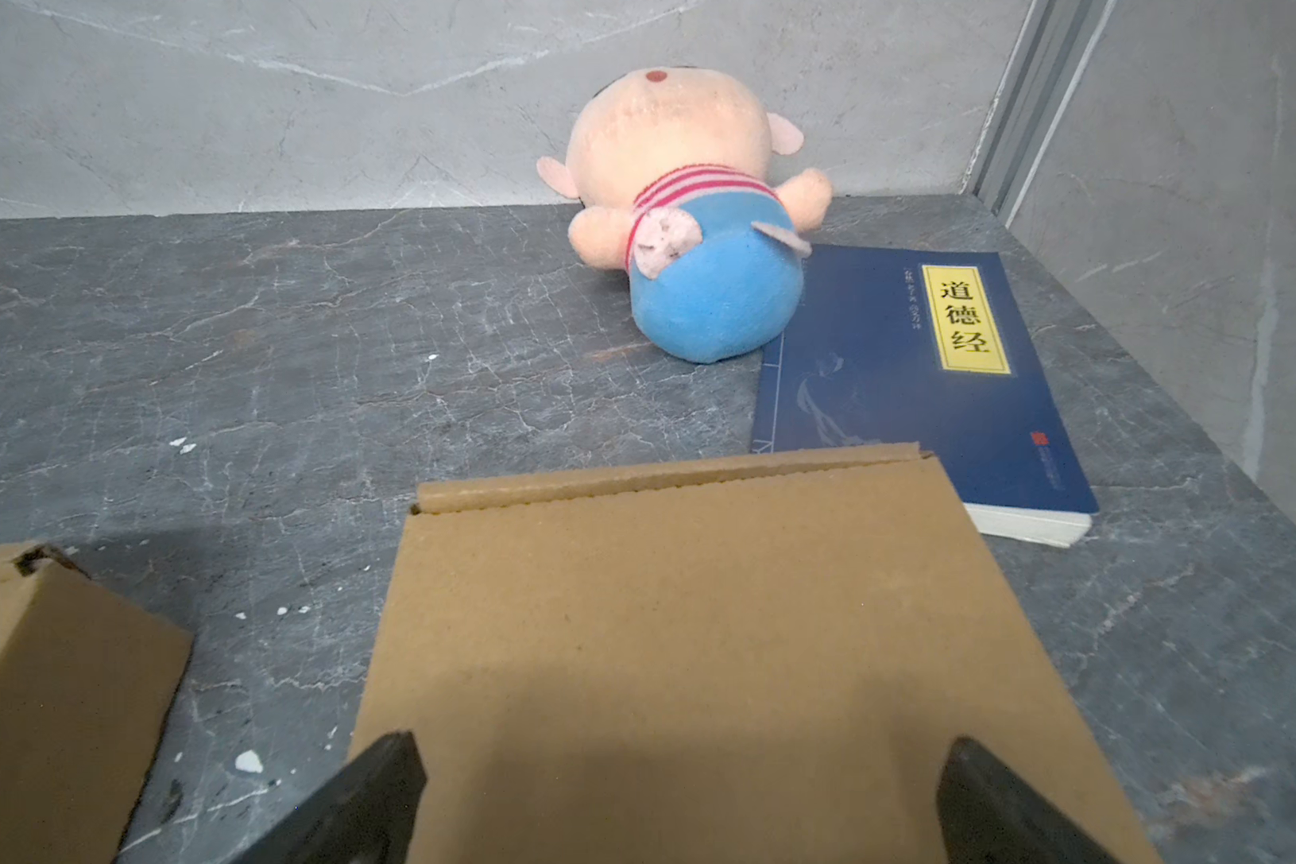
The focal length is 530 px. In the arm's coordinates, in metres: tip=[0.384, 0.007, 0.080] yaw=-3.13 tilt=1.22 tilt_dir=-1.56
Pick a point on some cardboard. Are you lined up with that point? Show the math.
Cardboard: at (689, 660)
Where the gripper would land if lowered vertically: (670, 793)
Gap right in the image ≈ 0.004 m
Gap up in the image ≈ 0.026 m
Image right, in the arm's axes = (cos(yaw), sin(yaw)) = (cos(-3.13), sin(-3.13)) = (-1.000, -0.012)
Image up, in the arm's axes = (-sin(yaw), cos(yaw)) = (0.012, -1.000)
Move = gap right × image right + gap up × image up = 0.004 × (-1.000, -0.012) + 0.026 × (0.012, -1.000) = (-0.004, -0.026) m
Goal = tip + move = (0.384, 0.007) + (-0.004, -0.026) = (0.380, -0.019) m
Length of the move = √((-0.004)² + (-0.026)²) = 0.026 m
Lined up (within 0.02 m)? 0.026 ≥ 0.02, so no
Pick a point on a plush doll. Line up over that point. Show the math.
Plush doll: at (683, 217)
Where the gripper would land if lowered vertically: (670, 793)
Gap right in the image ≈ 0.004 m
Gap up in the image ≈ 0.192 m
Image right, in the arm's axes = (cos(yaw), sin(yaw)) = (cos(-3.13), sin(-3.13)) = (-1.000, -0.012)
Image up, in the arm's axes = (-sin(yaw), cos(yaw)) = (0.012, -1.000)
Move = gap right × image right + gap up × image up = 0.004 × (-1.000, -0.012) + 0.192 × (0.012, -1.000) = (-0.002, -0.192) m
Goal = tip + move = (0.384, 0.007) + (-0.002, -0.192) = (0.382, -0.185) m
Length of the move = √((-0.002)² + (-0.192)²) = 0.192 m
Lined up to begin with (within 0.02 m)? 0.192 ≥ 0.02, so no
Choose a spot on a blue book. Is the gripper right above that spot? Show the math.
Blue book: at (900, 356)
Where the gripper would land if lowered vertically: (670, 793)
Gap right in the image ≈ 0.113 m
Gap up in the image ≈ 0.184 m
Image right, in the arm's axes = (cos(yaw), sin(yaw)) = (cos(-3.13), sin(-3.13)) = (-1.000, -0.012)
Image up, in the arm's axes = (-sin(yaw), cos(yaw)) = (0.012, -1.000)
Move = gap right × image right + gap up × image up = 0.113 × (-1.000, -0.012) + 0.184 × (0.012, -1.000) = (-0.111, -0.185) m
Goal = tip + move = (0.384, 0.007) + (-0.111, -0.185) = (0.273, -0.178) m
Length of the move = √((-0.111)² + (-0.185)²) = 0.216 m
Lined up (within 0.02 m)? 0.216 ≥ 0.02, so no
